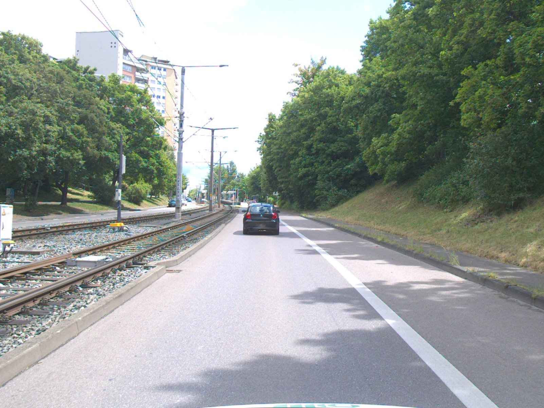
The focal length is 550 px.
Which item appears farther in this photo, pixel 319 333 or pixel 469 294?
pixel 469 294

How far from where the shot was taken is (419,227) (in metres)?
22.9

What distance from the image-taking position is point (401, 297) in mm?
9019

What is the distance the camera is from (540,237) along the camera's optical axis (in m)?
13.5

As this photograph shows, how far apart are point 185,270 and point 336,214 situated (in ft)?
121

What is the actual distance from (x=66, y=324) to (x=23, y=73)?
117 ft

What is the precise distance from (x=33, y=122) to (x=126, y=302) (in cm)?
2857

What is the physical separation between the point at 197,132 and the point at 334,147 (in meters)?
24.1

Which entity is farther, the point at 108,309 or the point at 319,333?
the point at 108,309

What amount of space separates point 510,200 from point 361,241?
5.63m

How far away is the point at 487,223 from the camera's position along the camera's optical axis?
711 inches

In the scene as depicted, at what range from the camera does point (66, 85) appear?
40694 mm

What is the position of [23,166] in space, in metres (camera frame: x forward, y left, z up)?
(33.38, 14.92, 2.12)

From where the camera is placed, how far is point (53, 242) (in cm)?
1848

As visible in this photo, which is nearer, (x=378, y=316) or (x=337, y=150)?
(x=378, y=316)

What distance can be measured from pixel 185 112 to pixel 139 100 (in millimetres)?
31035

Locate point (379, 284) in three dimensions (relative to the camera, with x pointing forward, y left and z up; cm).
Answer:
(1041, -204, -146)

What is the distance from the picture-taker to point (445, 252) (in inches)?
605

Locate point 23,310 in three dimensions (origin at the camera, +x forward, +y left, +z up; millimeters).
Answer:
(7467, 3326, -1367)

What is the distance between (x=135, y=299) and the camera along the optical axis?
8.61 m

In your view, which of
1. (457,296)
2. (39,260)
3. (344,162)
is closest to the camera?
(457,296)

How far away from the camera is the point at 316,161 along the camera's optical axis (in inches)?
2519

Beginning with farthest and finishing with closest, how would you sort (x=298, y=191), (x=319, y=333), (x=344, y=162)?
(x=298, y=191) > (x=344, y=162) > (x=319, y=333)
